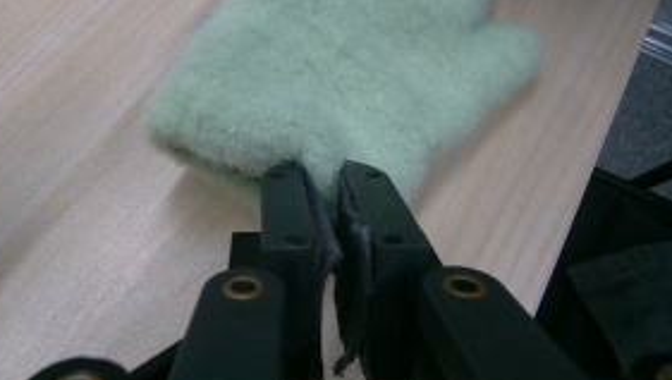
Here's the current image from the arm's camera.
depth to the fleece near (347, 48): 5.2in.
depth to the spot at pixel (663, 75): 42.6in.
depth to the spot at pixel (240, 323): 2.4in.
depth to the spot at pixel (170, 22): 5.7in.
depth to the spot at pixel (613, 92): 6.2in.
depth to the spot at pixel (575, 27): 6.6in.
